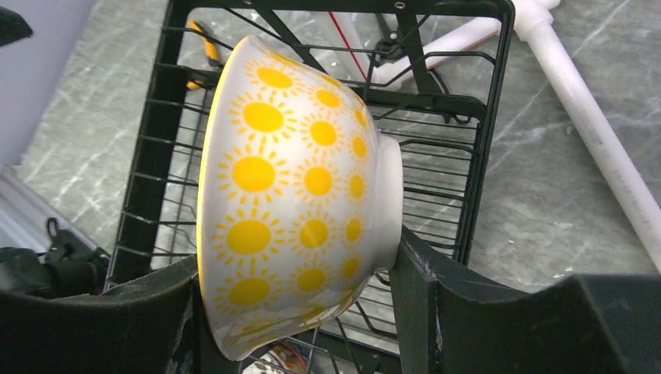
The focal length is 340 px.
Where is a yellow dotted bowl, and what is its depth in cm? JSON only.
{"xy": [302, 191], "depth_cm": 8.9}
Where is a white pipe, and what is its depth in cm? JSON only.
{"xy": [535, 33], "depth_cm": 35.3}
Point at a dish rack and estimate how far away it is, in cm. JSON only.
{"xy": [439, 121], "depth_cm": 40.3}
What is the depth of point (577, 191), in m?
0.357
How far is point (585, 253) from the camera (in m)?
0.349
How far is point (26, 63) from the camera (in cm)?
57.0
